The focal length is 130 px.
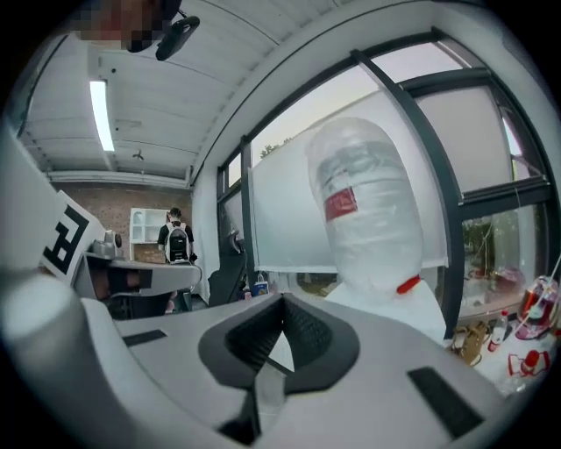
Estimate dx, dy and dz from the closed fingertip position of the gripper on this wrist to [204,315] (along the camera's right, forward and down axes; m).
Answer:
(-0.036, -0.047, -0.004)

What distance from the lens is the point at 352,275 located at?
288mm

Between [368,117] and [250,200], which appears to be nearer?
[368,117]

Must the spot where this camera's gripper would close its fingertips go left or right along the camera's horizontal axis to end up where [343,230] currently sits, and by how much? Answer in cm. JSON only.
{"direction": "right", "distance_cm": 14.6}

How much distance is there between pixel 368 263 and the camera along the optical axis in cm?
25.1

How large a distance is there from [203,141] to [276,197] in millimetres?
1915

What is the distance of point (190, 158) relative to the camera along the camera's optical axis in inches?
87.06

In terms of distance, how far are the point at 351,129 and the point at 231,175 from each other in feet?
7.26

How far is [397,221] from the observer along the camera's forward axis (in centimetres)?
22.0

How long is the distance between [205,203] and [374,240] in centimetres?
251.3

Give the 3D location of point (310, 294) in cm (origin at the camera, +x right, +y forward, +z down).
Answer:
(24.7, 106.9, 58.6)

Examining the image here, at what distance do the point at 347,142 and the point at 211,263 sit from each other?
2425 mm

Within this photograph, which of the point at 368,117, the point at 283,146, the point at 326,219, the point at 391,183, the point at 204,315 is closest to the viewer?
the point at 204,315

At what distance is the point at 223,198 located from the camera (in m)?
2.11

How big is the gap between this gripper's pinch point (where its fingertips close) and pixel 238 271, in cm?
76.9

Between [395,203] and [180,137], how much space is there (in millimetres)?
2821

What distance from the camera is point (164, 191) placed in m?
2.39

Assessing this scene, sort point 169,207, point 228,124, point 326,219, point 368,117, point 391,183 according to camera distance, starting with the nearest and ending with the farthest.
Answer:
point 391,183, point 326,219, point 368,117, point 228,124, point 169,207

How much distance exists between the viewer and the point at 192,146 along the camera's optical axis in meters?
1.94

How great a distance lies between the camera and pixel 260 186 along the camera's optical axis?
148.2 cm

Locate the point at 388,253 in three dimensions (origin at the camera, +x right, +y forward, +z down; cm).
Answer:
(21.7, 22.5, 5.5)

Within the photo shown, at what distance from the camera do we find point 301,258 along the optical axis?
109.8 cm

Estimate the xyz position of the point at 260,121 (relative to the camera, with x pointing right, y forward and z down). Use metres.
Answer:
(-0.288, 1.472, -1.408)

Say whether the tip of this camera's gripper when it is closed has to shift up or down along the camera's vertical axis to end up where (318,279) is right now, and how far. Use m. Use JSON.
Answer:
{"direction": "down", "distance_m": 0.373}

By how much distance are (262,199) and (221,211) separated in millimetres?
1170

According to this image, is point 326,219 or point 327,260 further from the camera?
point 327,260

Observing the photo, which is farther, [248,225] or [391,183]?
[248,225]
